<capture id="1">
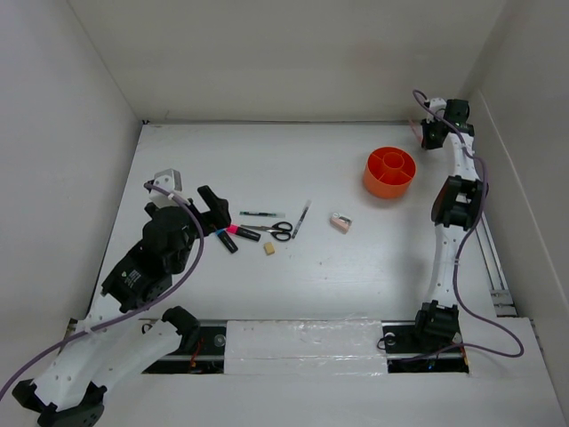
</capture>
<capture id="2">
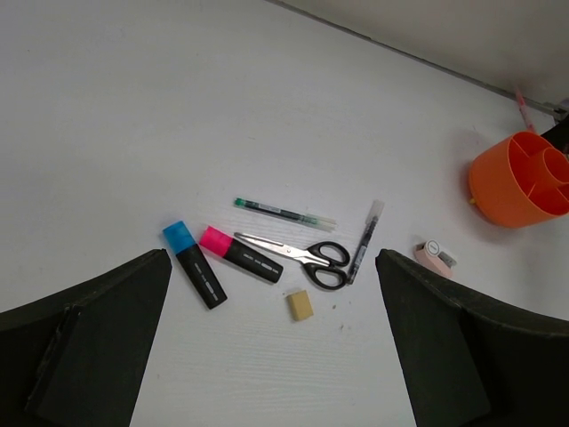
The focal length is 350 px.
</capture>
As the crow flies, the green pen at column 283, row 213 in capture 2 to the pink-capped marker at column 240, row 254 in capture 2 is 84 millimetres.
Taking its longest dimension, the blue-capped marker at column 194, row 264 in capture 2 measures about 103 millimetres.
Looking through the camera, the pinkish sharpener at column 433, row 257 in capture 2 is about 500 millimetres away.
